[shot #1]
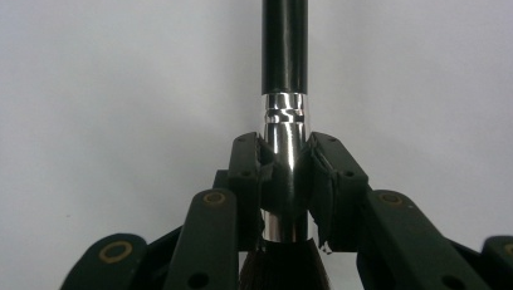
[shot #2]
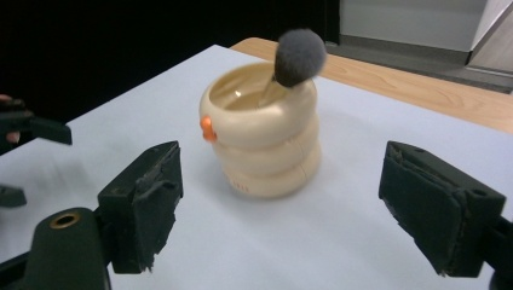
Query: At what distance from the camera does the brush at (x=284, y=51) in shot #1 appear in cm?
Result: 8.7 centimetres
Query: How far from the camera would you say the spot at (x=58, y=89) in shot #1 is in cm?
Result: 16.3 centimetres
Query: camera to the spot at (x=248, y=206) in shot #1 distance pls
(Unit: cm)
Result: 7.4 centimetres
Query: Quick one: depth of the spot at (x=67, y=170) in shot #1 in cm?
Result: 16.0 centimetres
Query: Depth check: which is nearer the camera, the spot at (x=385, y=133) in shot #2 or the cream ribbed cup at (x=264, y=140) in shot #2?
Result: the cream ribbed cup at (x=264, y=140) in shot #2
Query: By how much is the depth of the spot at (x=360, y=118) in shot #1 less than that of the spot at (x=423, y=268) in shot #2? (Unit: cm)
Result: 3.6 centimetres
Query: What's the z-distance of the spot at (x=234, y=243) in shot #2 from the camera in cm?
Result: 22.9 centimetres
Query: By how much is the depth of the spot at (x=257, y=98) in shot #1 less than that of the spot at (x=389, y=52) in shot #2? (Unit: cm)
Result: 133.4 centimetres
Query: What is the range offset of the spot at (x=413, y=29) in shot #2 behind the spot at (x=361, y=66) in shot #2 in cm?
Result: 91.8 centimetres
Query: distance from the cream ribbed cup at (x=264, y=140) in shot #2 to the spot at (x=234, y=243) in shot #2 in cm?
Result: 9.8 centimetres
